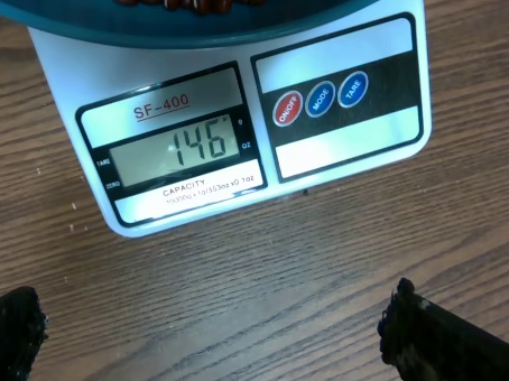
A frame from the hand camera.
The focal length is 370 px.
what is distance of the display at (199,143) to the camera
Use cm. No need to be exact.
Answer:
16 cm
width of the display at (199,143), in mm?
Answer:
18 mm
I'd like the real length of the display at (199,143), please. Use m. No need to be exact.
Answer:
0.05 m
